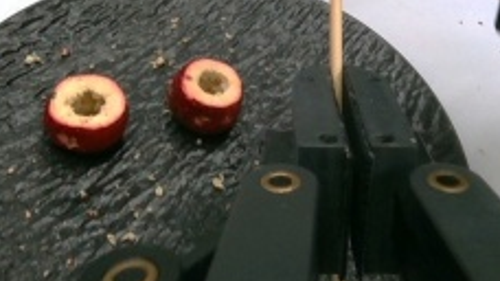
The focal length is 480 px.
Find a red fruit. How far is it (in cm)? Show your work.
Location: (88, 106)
Edges: (86, 75), (86, 152)
Size in the image = 152 - 75 = 77 px
True size ≈ 2.9 cm
Distance from the camera = focal length * true size / size in the image = 480 * 2.9 / 77 = 18.1 cm
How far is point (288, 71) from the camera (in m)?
0.230
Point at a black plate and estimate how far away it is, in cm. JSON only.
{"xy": [5, 209], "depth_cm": 15.5}
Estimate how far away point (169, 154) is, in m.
0.188
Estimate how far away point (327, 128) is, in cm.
8.1
